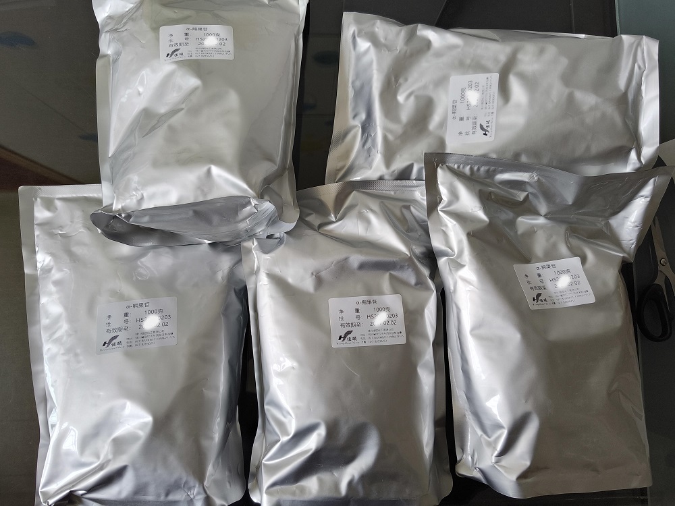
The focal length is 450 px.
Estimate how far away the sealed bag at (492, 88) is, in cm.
41.5
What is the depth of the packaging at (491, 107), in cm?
41.5
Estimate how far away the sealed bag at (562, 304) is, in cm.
40.5
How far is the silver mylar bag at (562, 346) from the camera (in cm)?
40.5
